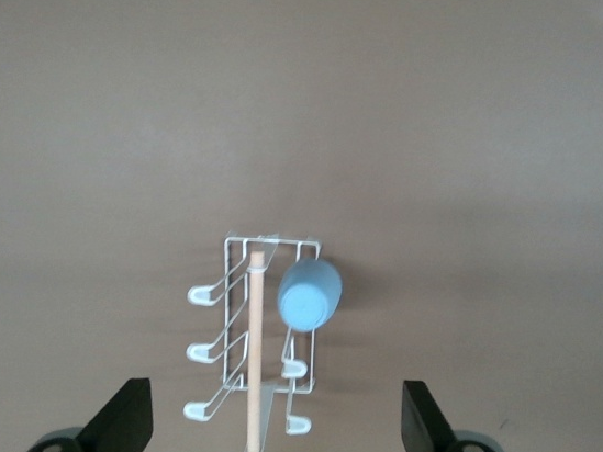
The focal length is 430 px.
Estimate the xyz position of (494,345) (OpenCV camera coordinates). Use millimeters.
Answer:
(283, 175, 612)

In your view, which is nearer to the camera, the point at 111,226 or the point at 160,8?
the point at 160,8

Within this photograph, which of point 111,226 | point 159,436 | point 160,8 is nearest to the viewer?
point 160,8

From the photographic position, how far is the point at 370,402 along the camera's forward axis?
0.63 metres

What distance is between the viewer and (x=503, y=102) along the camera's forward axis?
57.0 centimetres

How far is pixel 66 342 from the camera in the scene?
2.104ft

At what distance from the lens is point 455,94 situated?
0.57 metres

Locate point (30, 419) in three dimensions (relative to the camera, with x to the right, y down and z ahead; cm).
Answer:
(-43.2, 30.9, 66.1)

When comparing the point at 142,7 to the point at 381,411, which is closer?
the point at 142,7

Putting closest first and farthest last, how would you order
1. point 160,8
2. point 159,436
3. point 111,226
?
1. point 160,8
2. point 111,226
3. point 159,436

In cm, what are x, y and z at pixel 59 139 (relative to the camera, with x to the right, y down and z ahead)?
(-34.0, -12.1, 60.3)

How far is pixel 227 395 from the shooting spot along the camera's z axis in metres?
0.64

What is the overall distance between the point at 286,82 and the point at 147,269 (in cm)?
33.0

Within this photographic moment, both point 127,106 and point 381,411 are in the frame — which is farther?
point 381,411

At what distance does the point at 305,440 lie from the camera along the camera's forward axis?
644mm

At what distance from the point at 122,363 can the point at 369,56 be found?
57.2cm

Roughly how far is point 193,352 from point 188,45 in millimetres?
400

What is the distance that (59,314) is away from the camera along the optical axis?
636 millimetres

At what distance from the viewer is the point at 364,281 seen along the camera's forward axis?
60.9cm

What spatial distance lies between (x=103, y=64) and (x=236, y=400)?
1.711 ft

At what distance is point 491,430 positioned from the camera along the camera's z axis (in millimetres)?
628

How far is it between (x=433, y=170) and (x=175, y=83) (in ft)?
1.22

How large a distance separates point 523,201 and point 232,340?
0.46 meters
